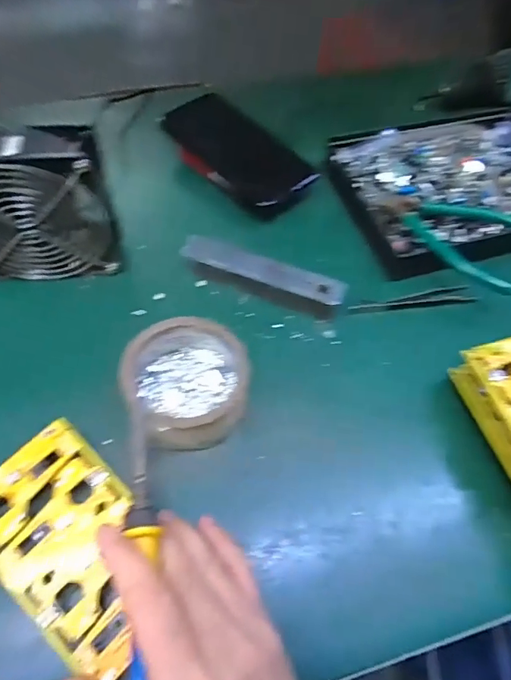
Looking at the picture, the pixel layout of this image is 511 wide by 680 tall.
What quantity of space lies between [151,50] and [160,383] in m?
2.554

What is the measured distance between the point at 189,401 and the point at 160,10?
258.2 centimetres

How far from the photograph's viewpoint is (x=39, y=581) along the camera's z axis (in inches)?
10.59

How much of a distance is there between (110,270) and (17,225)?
0.260ft

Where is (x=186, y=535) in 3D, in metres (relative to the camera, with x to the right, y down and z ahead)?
(-0.040, 0.114, 0.274)

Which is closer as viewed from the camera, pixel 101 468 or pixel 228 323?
pixel 101 468

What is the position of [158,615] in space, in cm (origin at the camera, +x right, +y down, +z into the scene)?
(-4.3, 12.4, 21.1)

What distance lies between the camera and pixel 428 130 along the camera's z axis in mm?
505

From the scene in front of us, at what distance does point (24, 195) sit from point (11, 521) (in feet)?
0.719

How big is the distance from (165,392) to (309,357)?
11.9cm

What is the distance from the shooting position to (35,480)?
0.962 feet

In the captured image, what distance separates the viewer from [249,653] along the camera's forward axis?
218mm

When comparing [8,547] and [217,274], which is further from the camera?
[217,274]

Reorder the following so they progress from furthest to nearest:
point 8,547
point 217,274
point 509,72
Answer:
1. point 509,72
2. point 217,274
3. point 8,547

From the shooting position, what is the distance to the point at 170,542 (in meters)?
0.263

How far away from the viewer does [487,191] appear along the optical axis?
44.7 centimetres

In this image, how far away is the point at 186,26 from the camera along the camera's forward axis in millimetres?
2342

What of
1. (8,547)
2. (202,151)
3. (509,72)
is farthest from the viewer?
(509,72)

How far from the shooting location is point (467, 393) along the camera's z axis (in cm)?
35.1

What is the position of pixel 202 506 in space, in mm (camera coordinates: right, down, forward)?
(-39, 121, 341)

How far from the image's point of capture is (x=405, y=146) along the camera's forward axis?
49.1 cm

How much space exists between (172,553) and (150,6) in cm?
270.9

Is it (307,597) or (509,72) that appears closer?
(307,597)
